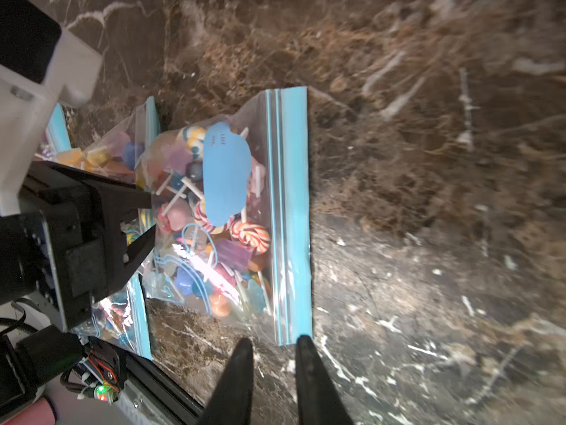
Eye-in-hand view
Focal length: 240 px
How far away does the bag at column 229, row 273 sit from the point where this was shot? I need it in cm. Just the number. 16.7
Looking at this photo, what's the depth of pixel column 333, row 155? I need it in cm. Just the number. 14.3
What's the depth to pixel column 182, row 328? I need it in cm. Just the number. 24.6
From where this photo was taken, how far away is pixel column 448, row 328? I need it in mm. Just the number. 135
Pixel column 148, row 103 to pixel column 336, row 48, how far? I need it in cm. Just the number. 15.0
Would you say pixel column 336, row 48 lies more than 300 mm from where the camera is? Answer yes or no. No
